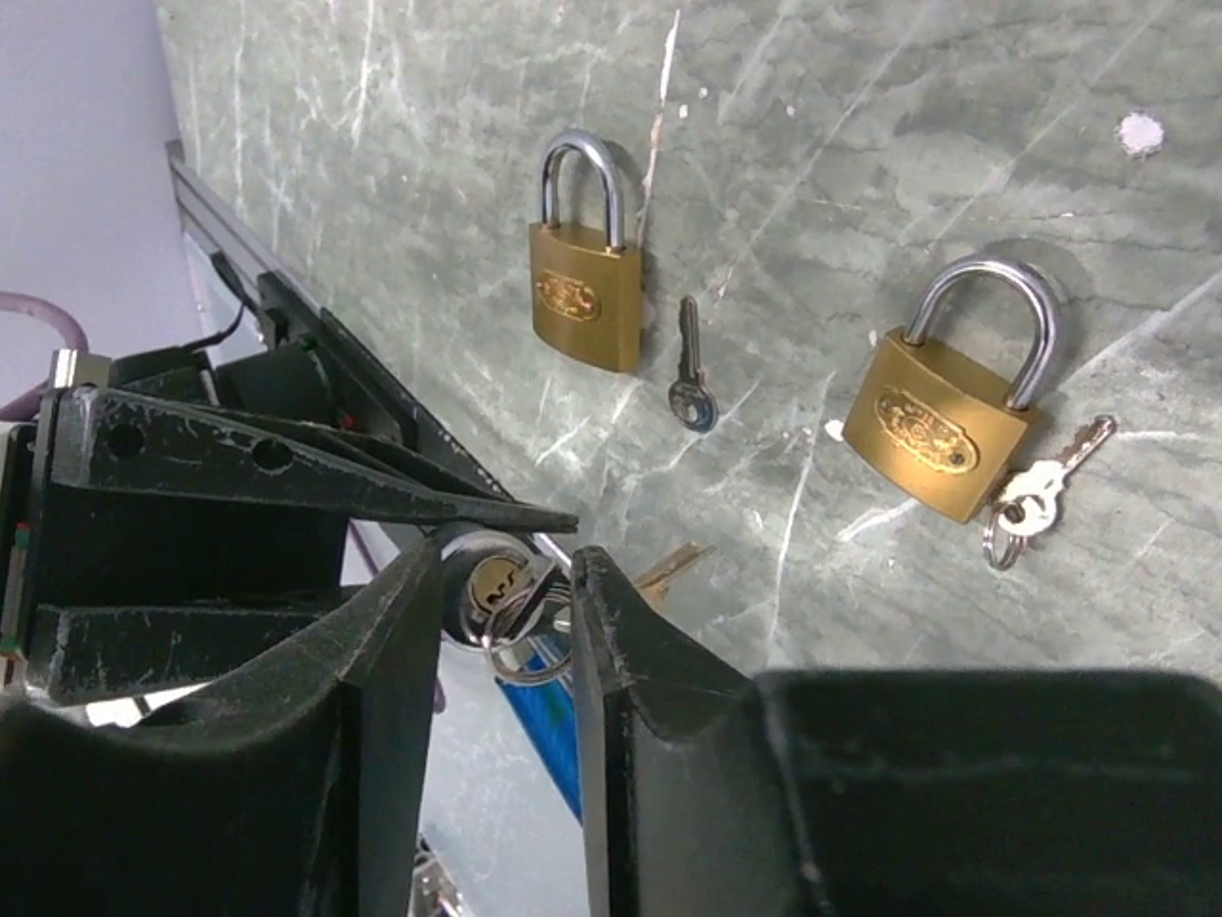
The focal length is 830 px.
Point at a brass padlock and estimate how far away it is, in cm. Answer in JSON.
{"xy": [940, 419], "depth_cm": 18.2}
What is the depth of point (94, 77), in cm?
60.2
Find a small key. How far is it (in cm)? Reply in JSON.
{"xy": [1030, 497], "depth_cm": 18.2}
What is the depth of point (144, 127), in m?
0.643
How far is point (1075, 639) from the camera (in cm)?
18.6
